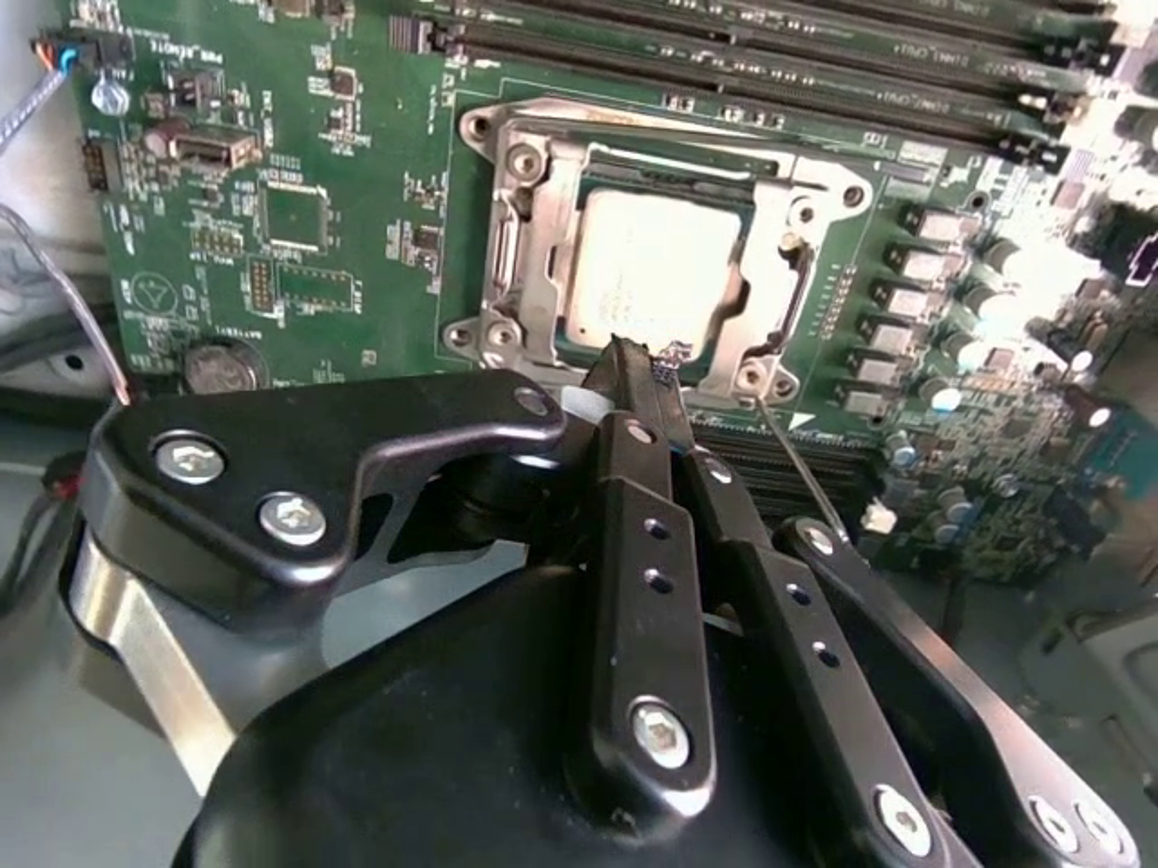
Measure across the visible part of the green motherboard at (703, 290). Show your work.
Real span ≈ 28.2 cm
Edges: (114, 290), (1142, 290)
Span in pixels = 1142 − 114 = 1028 px
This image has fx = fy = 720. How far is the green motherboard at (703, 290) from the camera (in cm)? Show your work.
Depth = focal length × real span / span in pixels = 720 × 28.2 / 1028 = 19.8 cm
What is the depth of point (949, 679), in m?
0.095
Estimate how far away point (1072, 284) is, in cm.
19.2
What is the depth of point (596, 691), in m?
0.065
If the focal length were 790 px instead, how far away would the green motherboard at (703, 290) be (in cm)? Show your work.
Depth = focal length × real span / span in pixels = 790 × 28.2 / 1028 = 21.7 cm
